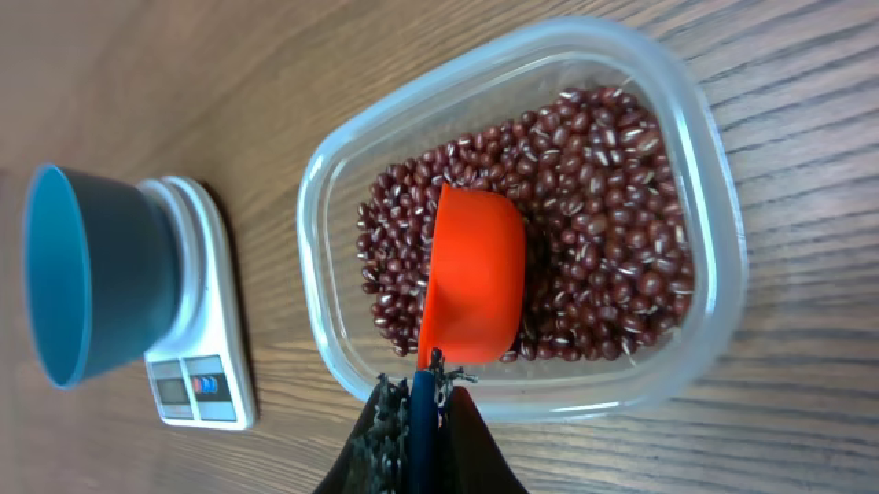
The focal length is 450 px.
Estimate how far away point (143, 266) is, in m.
0.312
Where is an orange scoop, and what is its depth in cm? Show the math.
Location: (477, 258)
Edges: (464, 362), (488, 192)
Size in pixels = √((488 − 464)² + (362 − 192)²) = 172 px
Real size ≈ 5.7 cm
Depth = focal length × real size ÷ size in pixels = 450 × 5.7 ÷ 172 = 14.9 cm
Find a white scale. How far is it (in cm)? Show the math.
Location: (197, 358)
Edges: (167, 177), (207, 427)
Size in pixels = √((207 − 167)² + (427 − 177)²) = 253 px
Real size ≈ 21.6 cm
Depth = focal length × real size ÷ size in pixels = 450 × 21.6 ÷ 253 = 38.4 cm
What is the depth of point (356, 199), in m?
0.208
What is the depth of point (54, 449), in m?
0.710
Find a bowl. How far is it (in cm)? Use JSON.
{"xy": [566, 52], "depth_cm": 13.2}
